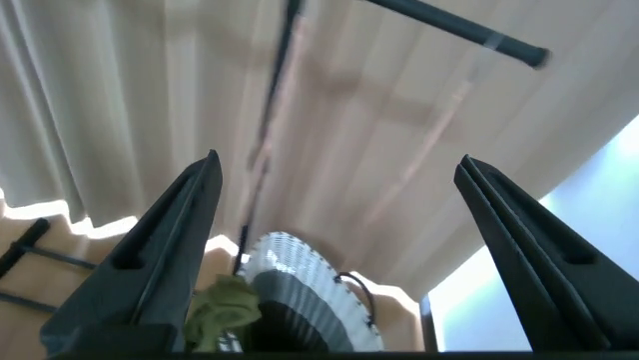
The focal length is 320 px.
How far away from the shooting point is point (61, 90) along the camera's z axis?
0.76 m

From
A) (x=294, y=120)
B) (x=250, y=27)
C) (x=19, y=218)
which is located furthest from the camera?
(x=19, y=218)

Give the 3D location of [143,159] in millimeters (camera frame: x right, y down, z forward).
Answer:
(-511, -64, 943)

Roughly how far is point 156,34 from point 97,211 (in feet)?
2.44

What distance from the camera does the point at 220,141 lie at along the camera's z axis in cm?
88.5

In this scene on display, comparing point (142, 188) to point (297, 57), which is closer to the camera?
point (297, 57)

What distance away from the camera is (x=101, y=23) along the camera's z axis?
0.67 meters

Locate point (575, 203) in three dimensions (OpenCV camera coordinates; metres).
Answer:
(0.634, 0.054, 0.790)

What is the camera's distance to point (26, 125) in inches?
33.46

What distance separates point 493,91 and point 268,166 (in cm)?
61.6

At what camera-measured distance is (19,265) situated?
99.2 cm

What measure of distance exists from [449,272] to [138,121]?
1075 mm

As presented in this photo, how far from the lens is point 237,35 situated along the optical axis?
2.183 feet

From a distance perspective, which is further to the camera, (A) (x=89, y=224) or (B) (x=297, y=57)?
(A) (x=89, y=224)

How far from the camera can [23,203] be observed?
1.08 metres

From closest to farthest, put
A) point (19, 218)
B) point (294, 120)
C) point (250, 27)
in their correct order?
1. point (250, 27)
2. point (294, 120)
3. point (19, 218)

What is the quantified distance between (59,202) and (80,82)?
548 mm

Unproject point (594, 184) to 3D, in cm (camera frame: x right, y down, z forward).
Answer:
(66.6, 0.8, 77.1)

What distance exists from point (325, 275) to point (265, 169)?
0.36m

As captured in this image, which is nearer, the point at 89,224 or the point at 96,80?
the point at 96,80

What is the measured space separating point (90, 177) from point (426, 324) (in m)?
1.28

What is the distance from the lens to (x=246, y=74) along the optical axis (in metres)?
0.73

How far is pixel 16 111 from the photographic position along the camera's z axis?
81.5cm
